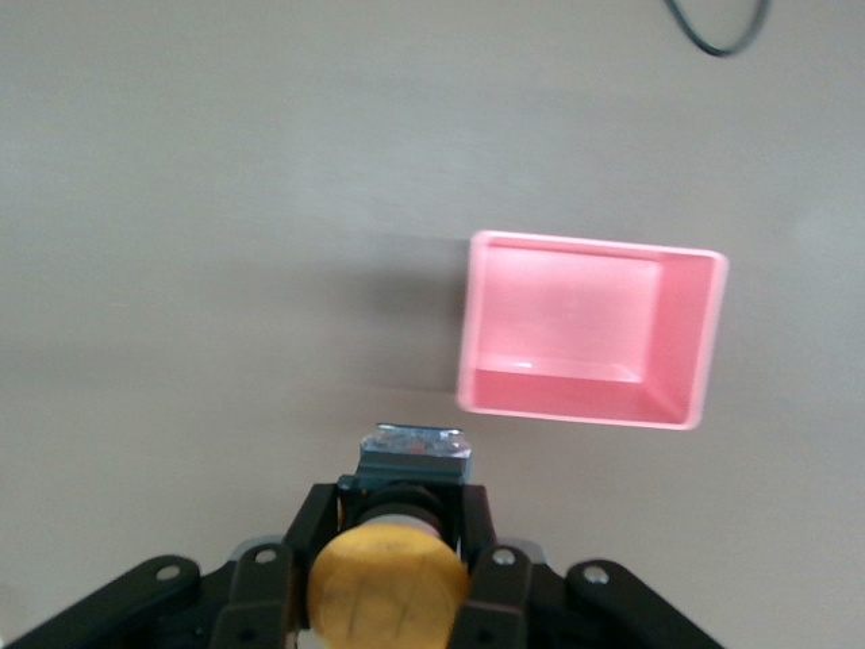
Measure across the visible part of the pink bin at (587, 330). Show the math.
Real span ~ 15.5 cm
Edges: (465, 319), (713, 342)
Span in pixels = sqrt((713 - 465)**2 + (342 - 319)**2) = 249 px
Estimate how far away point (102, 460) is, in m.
0.400
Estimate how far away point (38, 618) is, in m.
0.423
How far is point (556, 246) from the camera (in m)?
0.353
